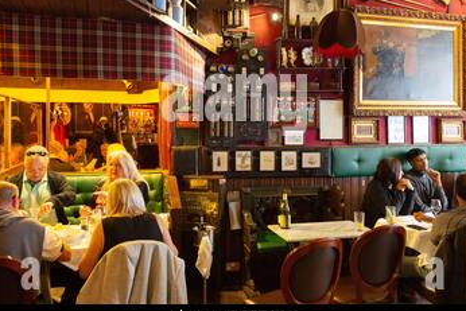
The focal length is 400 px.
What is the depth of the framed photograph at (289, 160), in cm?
507.8
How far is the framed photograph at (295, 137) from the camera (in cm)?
520.7
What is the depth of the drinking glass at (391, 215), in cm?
394.5
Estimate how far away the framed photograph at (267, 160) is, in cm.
501.6
